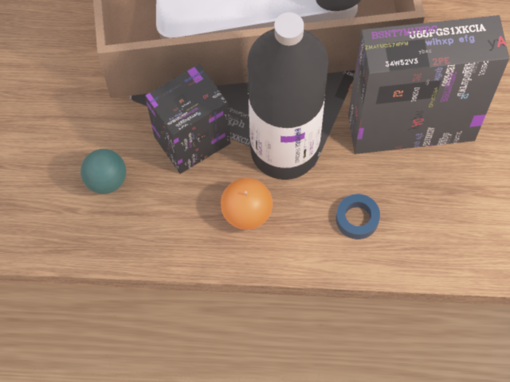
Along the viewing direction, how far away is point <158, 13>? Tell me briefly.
Point <158, 13> sits about 146 centimetres away.
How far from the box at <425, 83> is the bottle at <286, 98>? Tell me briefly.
Estimated: 17 centimetres.
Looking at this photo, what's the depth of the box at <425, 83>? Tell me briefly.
About 127 centimetres from the camera.
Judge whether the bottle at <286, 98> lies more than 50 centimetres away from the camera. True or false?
True.
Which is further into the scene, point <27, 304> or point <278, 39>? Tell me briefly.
Probably point <27, 304>.
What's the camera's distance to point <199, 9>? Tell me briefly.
About 148 centimetres from the camera.
